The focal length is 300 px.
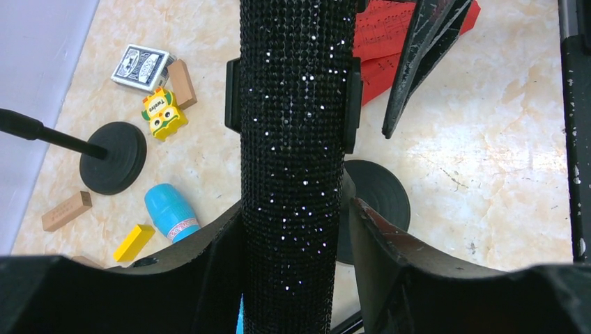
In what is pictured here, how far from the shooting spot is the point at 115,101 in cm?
47.6

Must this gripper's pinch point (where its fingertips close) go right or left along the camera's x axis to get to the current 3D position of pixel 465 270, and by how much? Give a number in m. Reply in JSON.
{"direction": "right", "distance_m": 0.034}

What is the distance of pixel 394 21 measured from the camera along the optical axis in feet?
1.198

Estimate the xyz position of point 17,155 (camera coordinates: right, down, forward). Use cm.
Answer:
(-45.9, -1.9, 48.4)

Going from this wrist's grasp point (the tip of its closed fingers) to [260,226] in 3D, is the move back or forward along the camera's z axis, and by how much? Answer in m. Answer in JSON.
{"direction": "back", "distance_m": 0.041}

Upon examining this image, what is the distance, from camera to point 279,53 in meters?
0.087

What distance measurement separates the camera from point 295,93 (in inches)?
3.55

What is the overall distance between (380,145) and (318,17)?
0.261 m

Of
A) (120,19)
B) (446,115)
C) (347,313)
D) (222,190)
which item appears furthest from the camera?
(120,19)

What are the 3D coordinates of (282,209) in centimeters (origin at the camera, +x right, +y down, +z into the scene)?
(-0.6, 1.5, 10.4)

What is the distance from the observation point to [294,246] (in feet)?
0.360

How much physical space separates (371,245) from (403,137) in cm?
25.2

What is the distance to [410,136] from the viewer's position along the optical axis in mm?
327

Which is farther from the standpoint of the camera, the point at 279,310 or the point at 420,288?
the point at 279,310

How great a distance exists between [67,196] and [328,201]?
0.503m

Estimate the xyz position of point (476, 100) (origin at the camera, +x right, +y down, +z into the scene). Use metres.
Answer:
(0.186, -0.071, 0.316)

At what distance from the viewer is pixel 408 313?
0.220ft

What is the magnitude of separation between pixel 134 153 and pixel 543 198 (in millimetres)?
479

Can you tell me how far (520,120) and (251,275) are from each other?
314mm

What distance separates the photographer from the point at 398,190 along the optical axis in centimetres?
30.7

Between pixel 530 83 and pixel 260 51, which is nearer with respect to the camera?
pixel 260 51

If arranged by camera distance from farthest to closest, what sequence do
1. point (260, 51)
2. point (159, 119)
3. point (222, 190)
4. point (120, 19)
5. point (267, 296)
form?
1. point (120, 19)
2. point (159, 119)
3. point (222, 190)
4. point (267, 296)
5. point (260, 51)

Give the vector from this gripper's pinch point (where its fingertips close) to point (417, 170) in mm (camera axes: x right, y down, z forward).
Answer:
(123, -16, 167)

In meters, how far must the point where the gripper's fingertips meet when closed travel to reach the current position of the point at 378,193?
0.179

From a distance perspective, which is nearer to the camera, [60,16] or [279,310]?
[279,310]

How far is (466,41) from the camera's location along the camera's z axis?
33.6cm

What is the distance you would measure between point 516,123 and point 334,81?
0.292 m
